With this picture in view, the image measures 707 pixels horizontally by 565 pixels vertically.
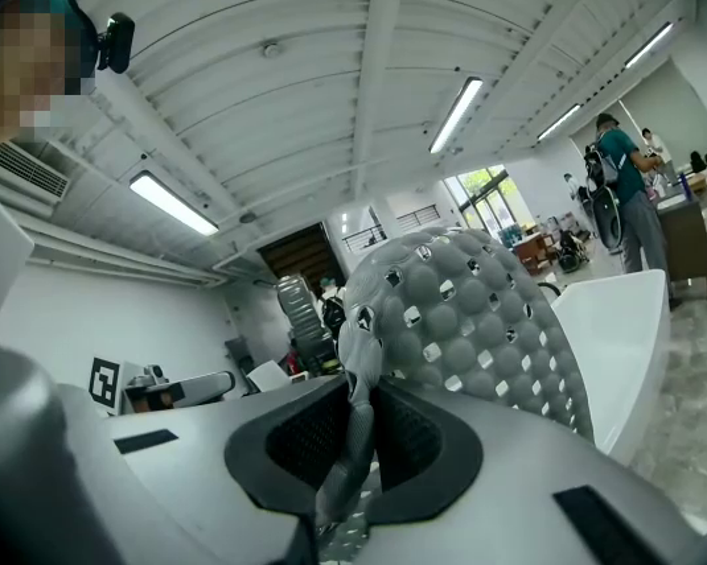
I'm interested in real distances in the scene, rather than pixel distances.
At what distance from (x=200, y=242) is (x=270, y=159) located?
5.703ft

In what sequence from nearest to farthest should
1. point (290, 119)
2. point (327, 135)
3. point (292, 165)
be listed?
point (290, 119)
point (327, 135)
point (292, 165)

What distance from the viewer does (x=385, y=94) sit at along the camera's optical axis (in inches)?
62.51

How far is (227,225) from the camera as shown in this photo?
8.659 ft

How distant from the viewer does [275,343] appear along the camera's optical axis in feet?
13.530

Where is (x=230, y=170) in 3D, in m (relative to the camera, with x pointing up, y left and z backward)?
(1.193, 1.349, -1.832)

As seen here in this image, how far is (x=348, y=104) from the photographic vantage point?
1614 millimetres

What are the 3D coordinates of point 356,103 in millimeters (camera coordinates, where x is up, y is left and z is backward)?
(1822, 2, -1627)

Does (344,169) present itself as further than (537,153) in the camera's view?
No

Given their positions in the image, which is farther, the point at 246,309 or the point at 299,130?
the point at 246,309

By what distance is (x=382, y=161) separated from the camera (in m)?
2.798

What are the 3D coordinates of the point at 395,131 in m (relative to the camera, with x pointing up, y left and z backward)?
(1.985, -0.529, -2.205)

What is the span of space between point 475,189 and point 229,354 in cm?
646.9

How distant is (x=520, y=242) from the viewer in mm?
3310

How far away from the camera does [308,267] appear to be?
3.943m

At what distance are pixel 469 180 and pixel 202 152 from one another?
17.481 feet

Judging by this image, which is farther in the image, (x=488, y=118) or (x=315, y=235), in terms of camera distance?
(x=315, y=235)

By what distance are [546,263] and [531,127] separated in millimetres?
2976

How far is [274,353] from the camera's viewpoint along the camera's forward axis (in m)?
4.068

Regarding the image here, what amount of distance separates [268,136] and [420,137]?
2.133 m

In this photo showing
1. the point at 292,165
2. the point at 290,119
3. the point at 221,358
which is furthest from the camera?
the point at 221,358

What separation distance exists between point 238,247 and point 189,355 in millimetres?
1925

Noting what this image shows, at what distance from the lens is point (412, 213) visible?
451.8 centimetres
